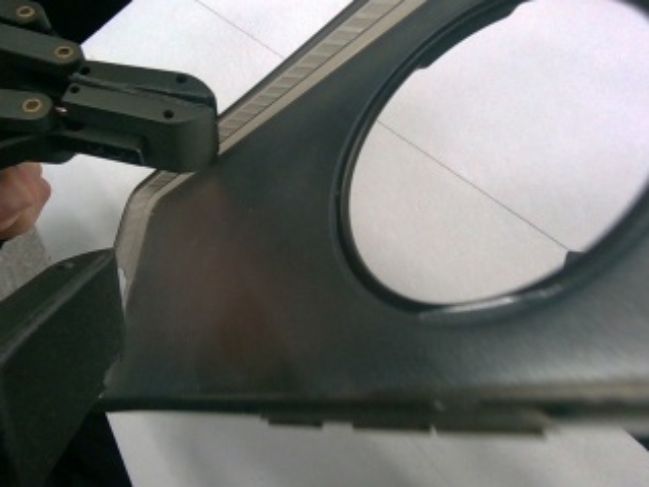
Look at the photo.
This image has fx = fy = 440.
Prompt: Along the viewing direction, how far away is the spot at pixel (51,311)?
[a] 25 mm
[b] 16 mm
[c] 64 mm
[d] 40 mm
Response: c

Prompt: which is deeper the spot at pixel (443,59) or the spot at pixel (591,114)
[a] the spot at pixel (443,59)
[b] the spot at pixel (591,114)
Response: a

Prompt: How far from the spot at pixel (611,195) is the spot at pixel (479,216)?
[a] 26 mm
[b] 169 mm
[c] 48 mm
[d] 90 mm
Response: c

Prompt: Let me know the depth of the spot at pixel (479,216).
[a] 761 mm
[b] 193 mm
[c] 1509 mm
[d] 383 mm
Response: b

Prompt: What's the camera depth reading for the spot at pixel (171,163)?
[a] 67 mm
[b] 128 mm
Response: b

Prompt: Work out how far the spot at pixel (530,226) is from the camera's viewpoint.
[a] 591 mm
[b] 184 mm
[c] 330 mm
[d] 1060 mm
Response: b

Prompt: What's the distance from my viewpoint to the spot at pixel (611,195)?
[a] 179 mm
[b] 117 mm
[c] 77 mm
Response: a

